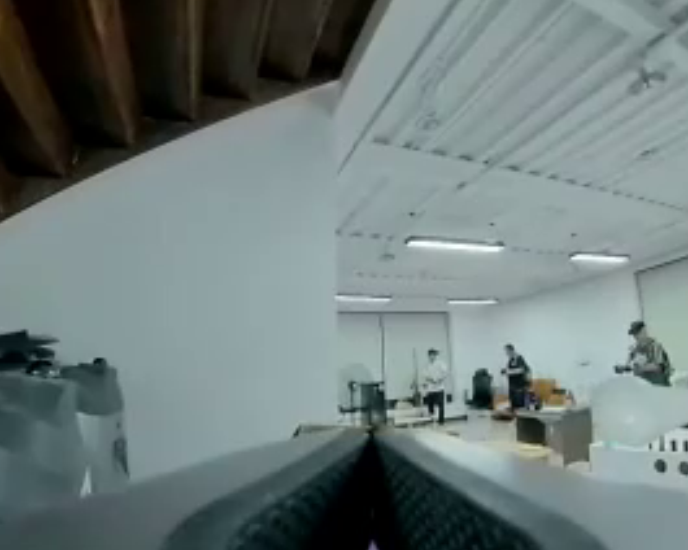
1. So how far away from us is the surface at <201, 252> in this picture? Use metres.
~1.532 m.
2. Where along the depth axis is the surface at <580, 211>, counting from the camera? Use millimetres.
~3622 mm.
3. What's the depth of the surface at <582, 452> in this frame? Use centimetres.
~360.9 cm.
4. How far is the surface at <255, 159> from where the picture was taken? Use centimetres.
~166.7 cm.
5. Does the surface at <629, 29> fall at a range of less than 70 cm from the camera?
No.
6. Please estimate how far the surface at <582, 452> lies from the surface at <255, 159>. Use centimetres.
~425.9 cm.
